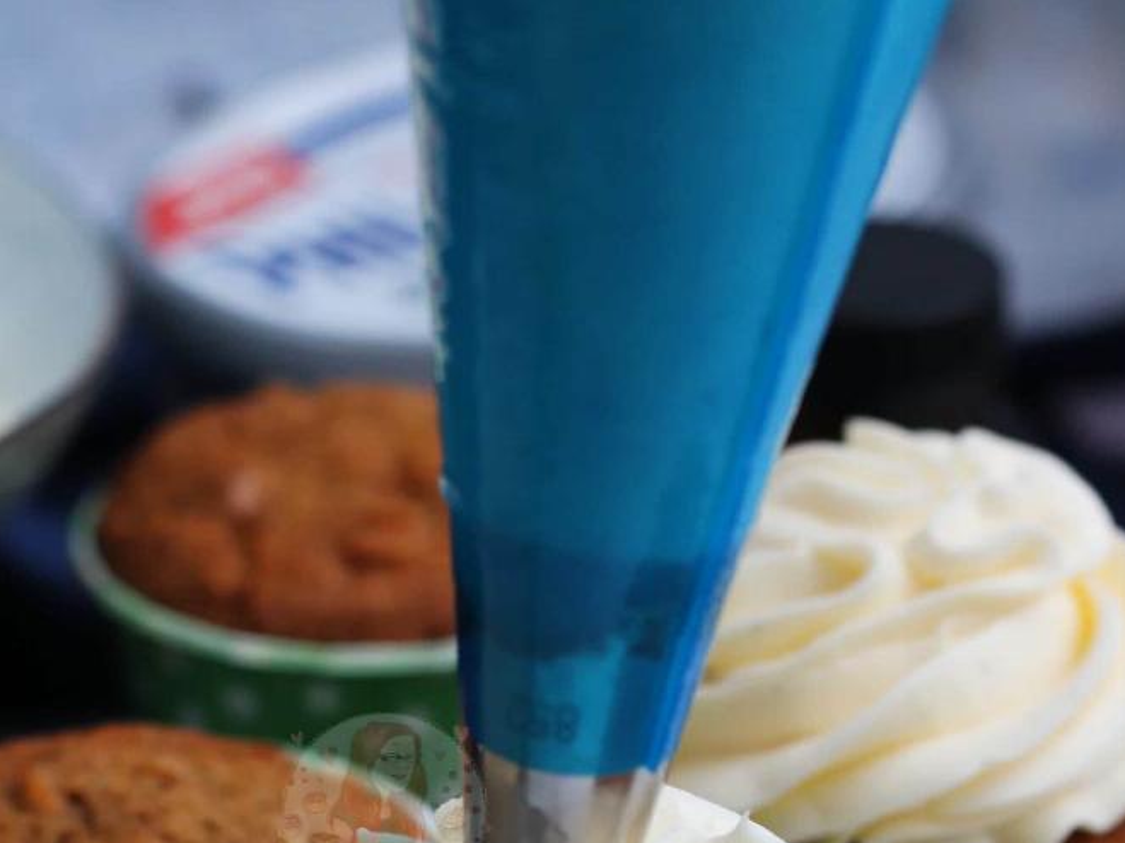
The black jar lid — depth? Report lengths in centimeters. Digits only.
53.4
